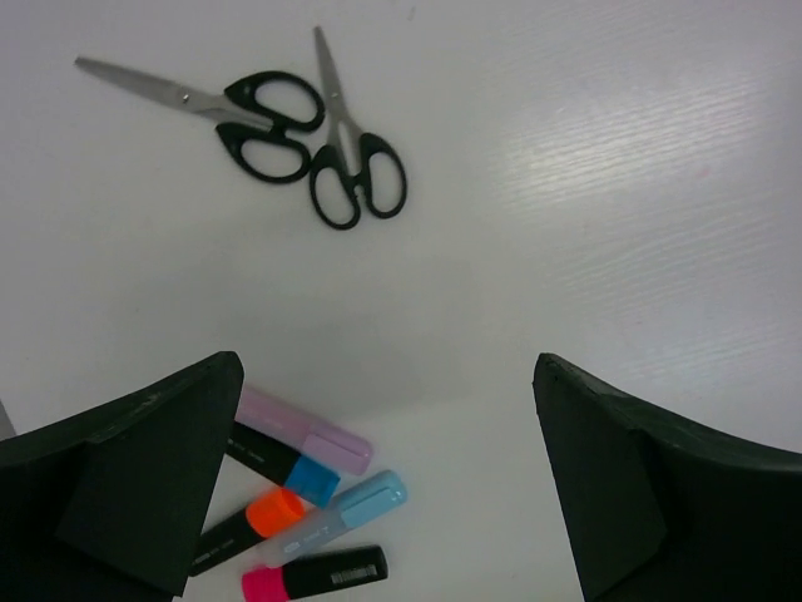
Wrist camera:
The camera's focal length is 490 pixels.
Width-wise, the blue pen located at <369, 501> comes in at 2.2 cm.
